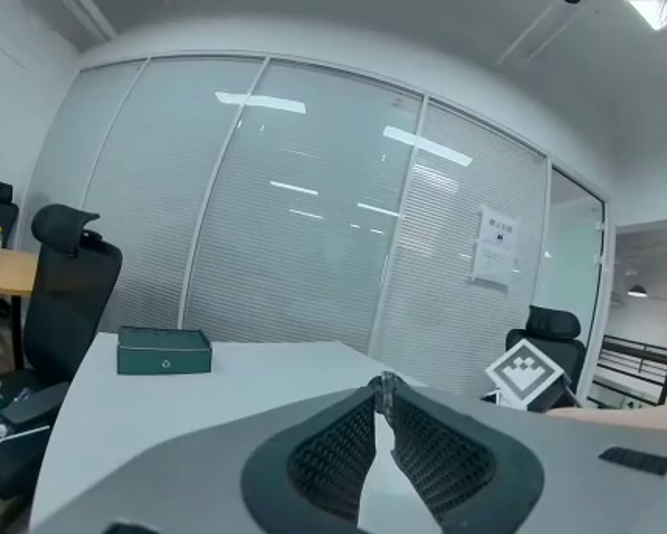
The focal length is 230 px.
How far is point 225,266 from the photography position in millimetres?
1235

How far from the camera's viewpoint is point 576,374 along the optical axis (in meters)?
0.76

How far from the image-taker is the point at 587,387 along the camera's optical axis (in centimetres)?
118.5

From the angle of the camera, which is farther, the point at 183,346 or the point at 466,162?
the point at 466,162

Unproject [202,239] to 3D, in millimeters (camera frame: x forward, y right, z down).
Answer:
(1236, -716, -148)

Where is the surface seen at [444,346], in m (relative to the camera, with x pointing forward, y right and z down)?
(1.239, 0.646, 0.481)

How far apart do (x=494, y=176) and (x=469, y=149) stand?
24.3cm

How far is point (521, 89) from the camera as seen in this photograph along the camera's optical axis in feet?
4.18

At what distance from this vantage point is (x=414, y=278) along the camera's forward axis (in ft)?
4.09

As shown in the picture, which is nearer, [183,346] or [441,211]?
[183,346]

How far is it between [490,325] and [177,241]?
1.93 m

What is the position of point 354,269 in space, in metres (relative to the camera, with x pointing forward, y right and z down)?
(1.243, 0.110, 0.012)

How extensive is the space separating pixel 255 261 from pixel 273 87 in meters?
1.06

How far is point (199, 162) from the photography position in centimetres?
123.8

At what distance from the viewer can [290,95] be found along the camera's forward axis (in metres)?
1.26

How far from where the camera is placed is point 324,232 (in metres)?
1.25

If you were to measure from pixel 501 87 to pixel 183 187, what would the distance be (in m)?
2.33

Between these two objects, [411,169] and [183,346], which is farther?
[411,169]

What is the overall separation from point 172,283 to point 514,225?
210.9 cm

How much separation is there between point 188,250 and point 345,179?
0.94 metres

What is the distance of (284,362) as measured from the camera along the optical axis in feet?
2.52
